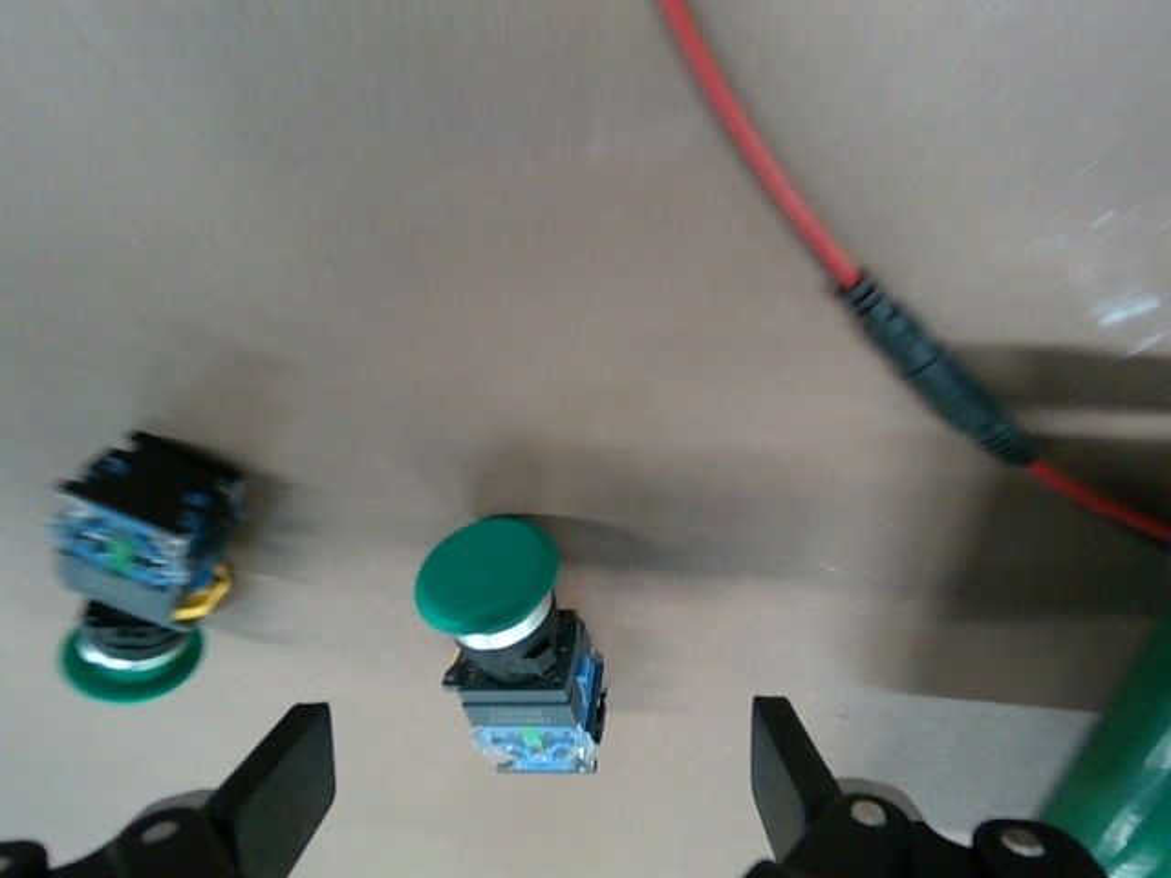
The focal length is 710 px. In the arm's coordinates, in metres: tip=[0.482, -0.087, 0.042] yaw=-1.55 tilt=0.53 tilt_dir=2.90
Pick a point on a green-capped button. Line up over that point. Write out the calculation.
Green-capped button: pixel (489, 575)
Going straight down, the gripper lands at: (580, 564)
Error right in the image ~ -0.021 m
Error up in the image ~ 0.013 m
Image right, in the arm's axes = (cos(yaw), sin(yaw)) = (cos(-1.55), sin(-1.55)) = (0.021, -1.000)
Image up, in the arm's axes = (-sin(yaw), cos(yaw)) = (1.000, 0.021)
Move = error right * image right + error up * image up = -0.021 * (0.021, -1.000) + 0.013 * (1.000, 0.021) = (0.013, 0.021) m
Goal = tip + move = (0.482, -0.087) + (0.013, 0.021) = (0.495, -0.066) m
Length of the move = sqrt(0.013**2 + 0.021**2) = 0.025 m
Lined up to begin with (within 0.02 m)? 0.025 >= 0.02, so no
